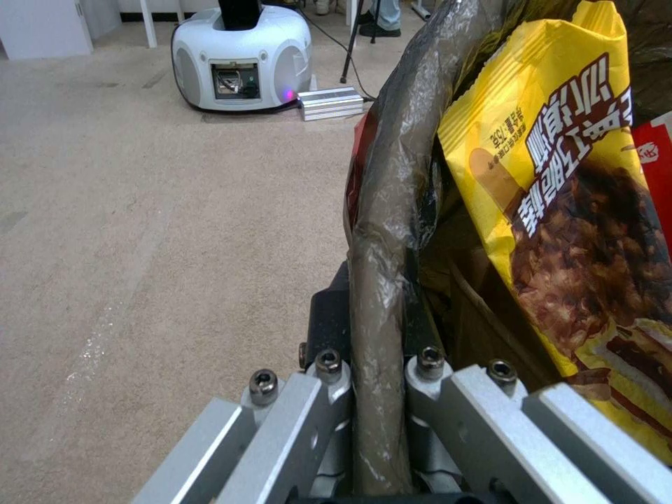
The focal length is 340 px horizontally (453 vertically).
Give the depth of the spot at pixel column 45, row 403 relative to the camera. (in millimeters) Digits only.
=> 450
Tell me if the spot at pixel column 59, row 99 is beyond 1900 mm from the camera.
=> No
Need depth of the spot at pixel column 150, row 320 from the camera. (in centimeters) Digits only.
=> 54.7
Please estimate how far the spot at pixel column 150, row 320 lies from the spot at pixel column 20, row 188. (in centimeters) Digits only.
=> 54.8
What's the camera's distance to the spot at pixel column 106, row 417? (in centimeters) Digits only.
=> 44.0
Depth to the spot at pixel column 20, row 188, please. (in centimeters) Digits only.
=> 79.7
